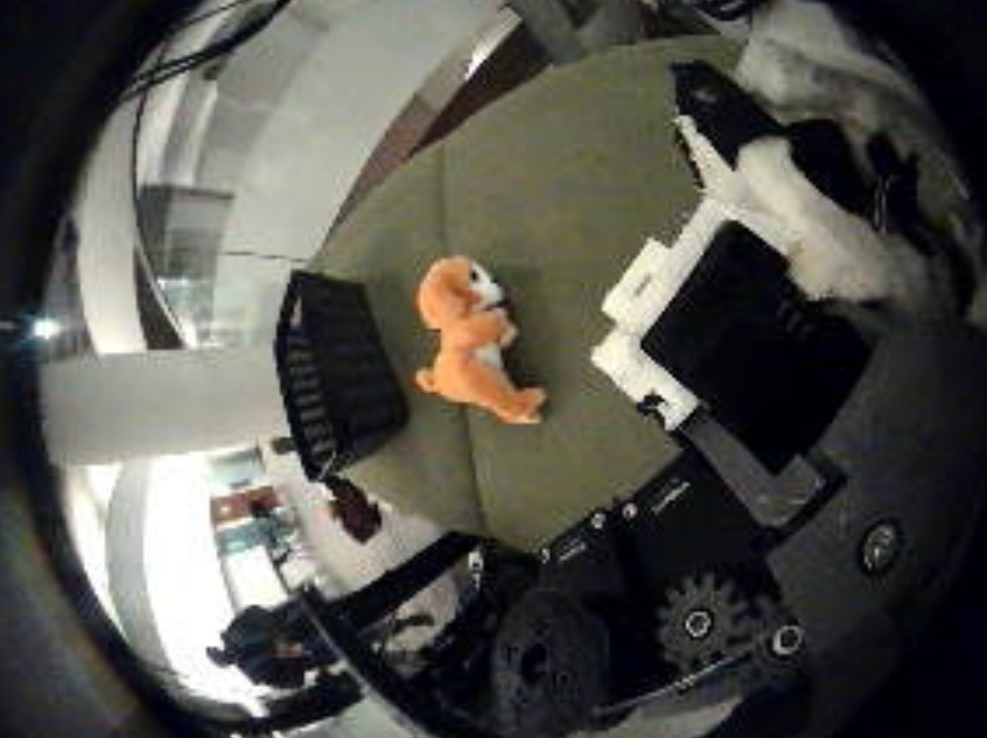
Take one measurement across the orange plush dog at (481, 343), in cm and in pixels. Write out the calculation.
Physical span ≈ 15.4 cm
Edges: (481, 267), (481, 407)
Apparent span = 407 - 267 = 140 px
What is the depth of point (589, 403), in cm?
28.4
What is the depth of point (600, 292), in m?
0.27
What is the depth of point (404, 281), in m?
0.43
